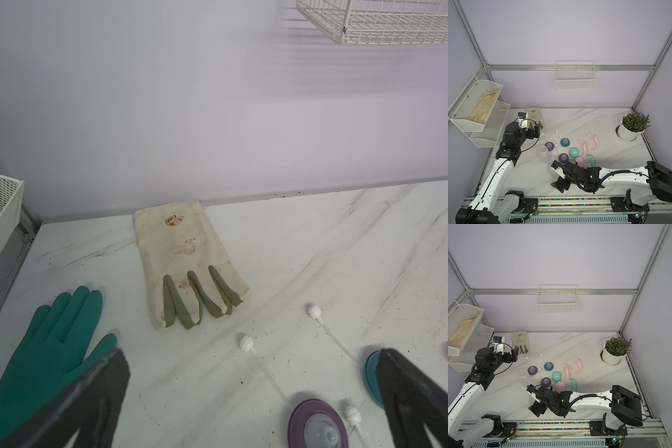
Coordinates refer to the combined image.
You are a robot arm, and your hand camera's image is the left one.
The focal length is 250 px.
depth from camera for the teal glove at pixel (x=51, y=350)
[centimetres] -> 34.9 centimeters
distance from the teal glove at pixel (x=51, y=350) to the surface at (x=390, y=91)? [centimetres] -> 67.3 centimeters
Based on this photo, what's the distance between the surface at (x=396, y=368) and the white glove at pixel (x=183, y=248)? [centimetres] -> 40.2 centimeters
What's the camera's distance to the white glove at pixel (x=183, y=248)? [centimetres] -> 45.9 centimeters
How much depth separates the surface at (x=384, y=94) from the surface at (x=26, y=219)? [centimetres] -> 8.4 centimeters
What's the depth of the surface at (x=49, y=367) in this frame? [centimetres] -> 33.7 centimeters
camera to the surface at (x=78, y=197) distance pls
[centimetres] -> 54.2 centimeters
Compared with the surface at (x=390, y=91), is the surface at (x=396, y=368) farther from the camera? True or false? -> False
